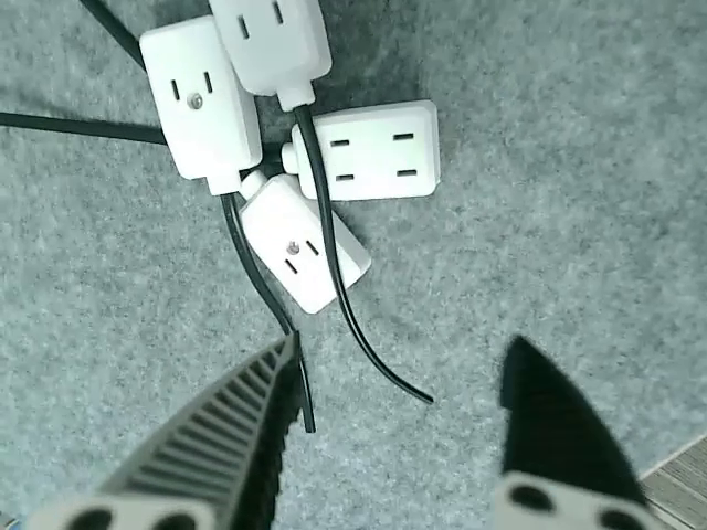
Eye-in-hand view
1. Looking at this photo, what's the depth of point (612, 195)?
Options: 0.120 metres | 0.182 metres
0.182 metres
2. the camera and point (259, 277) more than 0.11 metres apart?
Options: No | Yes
Yes
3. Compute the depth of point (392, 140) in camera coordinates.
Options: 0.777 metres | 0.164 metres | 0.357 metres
0.164 metres
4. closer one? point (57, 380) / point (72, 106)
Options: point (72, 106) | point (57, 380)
point (72, 106)
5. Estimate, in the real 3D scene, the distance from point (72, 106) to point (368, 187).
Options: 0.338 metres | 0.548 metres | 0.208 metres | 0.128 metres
0.128 metres
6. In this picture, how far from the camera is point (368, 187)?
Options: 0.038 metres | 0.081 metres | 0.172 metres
0.172 metres
